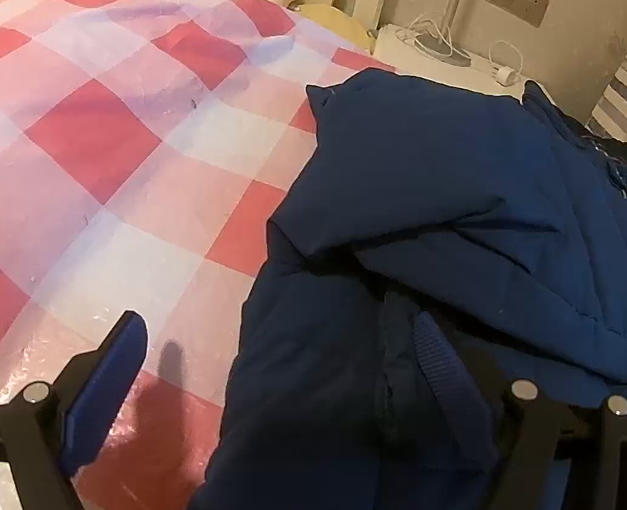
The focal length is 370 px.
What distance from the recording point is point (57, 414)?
6.3cm

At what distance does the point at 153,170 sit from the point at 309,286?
10.8cm

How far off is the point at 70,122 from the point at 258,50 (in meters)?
0.171

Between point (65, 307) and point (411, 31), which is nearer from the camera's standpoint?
point (65, 307)

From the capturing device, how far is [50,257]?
0.131 metres

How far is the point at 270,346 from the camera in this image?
0.122m

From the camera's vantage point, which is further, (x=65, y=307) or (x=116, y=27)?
(x=116, y=27)

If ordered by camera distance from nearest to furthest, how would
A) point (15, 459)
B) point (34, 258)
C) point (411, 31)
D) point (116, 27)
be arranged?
1. point (15, 459)
2. point (34, 258)
3. point (116, 27)
4. point (411, 31)

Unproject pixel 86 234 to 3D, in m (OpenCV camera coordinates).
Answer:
(-0.101, -0.007, 0.146)

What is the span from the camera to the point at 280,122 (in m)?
0.229

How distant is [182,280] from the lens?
151 millimetres

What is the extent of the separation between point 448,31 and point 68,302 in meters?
1.033

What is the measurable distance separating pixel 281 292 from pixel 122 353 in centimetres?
6.0

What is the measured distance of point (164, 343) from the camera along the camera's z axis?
13.3 centimetres

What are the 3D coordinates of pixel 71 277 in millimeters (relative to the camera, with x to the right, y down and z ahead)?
(-101, 12, 134)

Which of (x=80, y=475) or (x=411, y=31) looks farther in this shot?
(x=411, y=31)

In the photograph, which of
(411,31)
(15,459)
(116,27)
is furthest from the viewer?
(411,31)

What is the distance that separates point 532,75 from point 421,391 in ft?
3.636

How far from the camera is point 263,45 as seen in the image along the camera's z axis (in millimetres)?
271

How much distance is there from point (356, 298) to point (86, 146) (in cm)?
14.7

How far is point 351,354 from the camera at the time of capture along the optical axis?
0.399 feet

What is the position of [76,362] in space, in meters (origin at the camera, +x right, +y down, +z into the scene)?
(-0.060, 0.029, 0.079)

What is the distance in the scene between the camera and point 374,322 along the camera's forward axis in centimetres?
13.1
